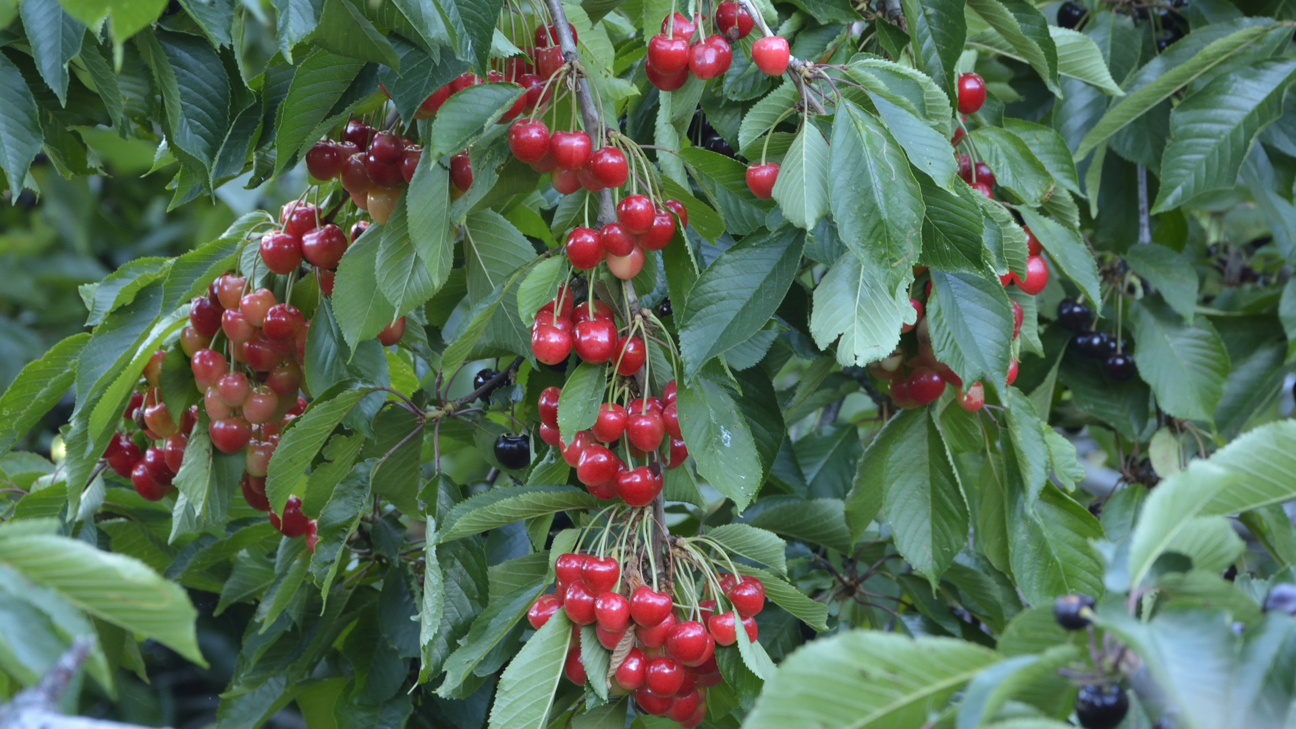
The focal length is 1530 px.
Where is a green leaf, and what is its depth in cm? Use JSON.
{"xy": [1169, 82], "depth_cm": 97.0}
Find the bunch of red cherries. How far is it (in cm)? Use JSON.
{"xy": [656, 632], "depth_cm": 71.0}
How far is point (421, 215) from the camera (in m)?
0.758
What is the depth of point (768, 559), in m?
0.749
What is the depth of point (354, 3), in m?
0.729
